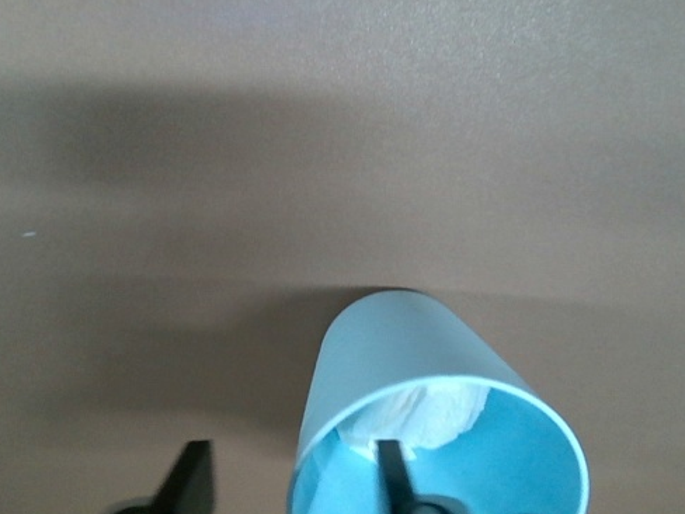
Question: Find the cup and give the pixel.
Answer: <419, 364>

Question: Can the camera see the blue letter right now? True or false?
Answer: false

Question: Checking: how far is point <209, 150> from point <108, 291>? Tell me briefly.
Answer: Roughly 6.6 centimeters.

